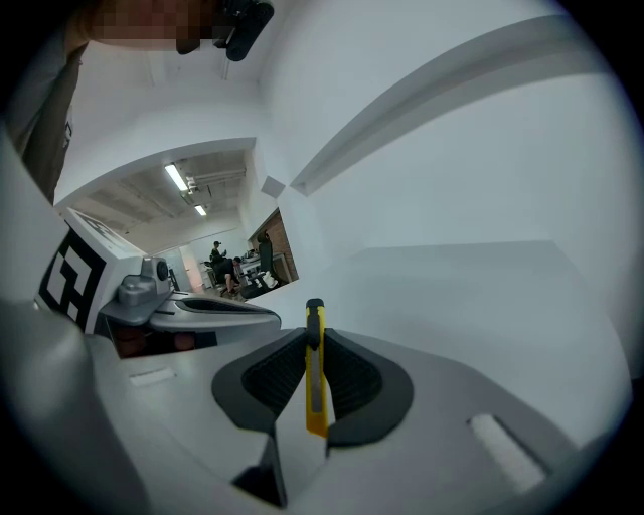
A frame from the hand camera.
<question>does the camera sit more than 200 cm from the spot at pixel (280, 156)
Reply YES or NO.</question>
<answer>NO</answer>
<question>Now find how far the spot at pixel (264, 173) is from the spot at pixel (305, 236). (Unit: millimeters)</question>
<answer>approx. 775 mm</answer>
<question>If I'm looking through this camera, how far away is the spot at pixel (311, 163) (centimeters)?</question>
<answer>approx. 104.5 cm</answer>
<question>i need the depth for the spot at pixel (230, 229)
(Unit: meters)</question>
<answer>approx. 5.060 m</answer>
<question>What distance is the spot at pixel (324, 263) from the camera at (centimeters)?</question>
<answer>approx. 158.7 cm</answer>
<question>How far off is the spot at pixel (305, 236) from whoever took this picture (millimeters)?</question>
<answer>approx. 1481 mm</answer>
